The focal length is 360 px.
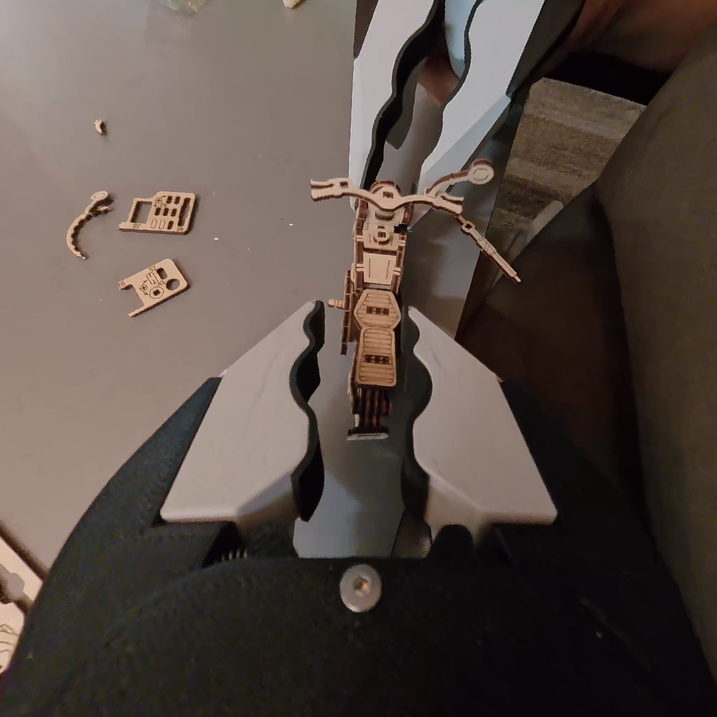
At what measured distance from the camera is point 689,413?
0.108 meters

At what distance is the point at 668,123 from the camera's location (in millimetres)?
144

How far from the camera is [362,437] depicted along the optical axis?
0.145m

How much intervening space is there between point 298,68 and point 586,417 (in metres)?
0.298

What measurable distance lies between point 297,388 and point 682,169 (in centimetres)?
16.6

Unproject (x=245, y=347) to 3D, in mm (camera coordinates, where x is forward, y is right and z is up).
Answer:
(185, -58, 6)

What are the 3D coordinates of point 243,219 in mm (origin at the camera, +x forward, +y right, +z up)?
(211, -68, 83)

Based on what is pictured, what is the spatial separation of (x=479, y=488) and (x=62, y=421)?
18.8cm

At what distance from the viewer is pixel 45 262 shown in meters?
0.196

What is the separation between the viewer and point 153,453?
76mm

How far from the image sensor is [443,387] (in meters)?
0.092

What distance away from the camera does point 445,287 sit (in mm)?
202

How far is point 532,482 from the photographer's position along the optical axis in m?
0.069

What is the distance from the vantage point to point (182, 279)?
0.192 metres

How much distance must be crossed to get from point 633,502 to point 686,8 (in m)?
0.274

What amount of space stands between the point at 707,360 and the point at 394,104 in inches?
6.04

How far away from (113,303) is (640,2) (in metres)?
0.335

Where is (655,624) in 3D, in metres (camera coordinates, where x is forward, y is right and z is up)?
(0.051, 0.042, -0.037)
